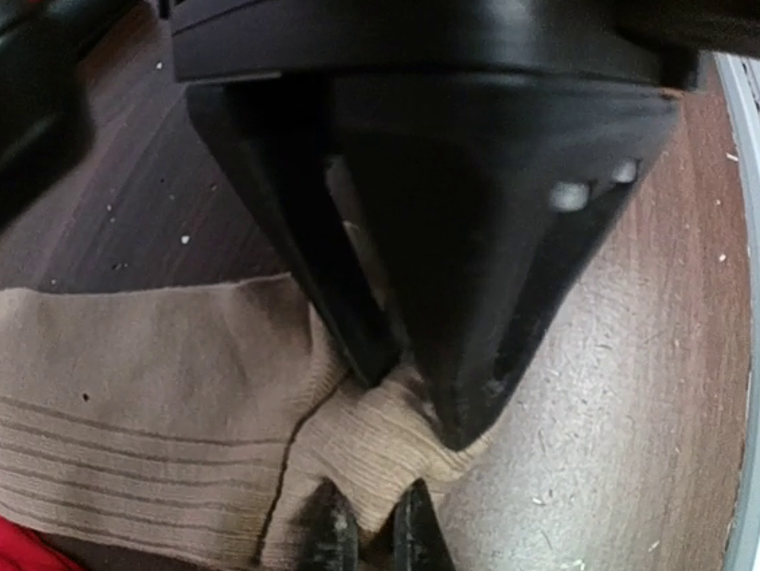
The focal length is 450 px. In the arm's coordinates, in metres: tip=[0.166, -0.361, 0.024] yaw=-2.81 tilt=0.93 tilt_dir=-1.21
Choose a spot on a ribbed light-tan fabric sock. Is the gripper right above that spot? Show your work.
Ribbed light-tan fabric sock: at (172, 422)
Where the gripper would land: (377, 497)
Gap right in the image ≈ -0.058 m
Gap up in the image ≈ 0.017 m
Image right, in the arm's axes = (cos(yaw), sin(yaw)) = (cos(-2.81), sin(-2.81)) = (-0.946, -0.326)
Image up, in the arm's axes = (-sin(yaw), cos(yaw)) = (0.326, -0.946)
Move = gap right × image right + gap up × image up = -0.058 × (-0.946, -0.326) + 0.017 × (0.326, -0.946) = (0.060, 0.003) m
Target = tip + move = (0.166, -0.361) + (0.060, 0.003) = (0.226, -0.358) m
Length of the move = √(0.060² + 0.003²) = 0.060 m
Lined up (within 0.02 m)? 0.060 ≥ 0.02, so no
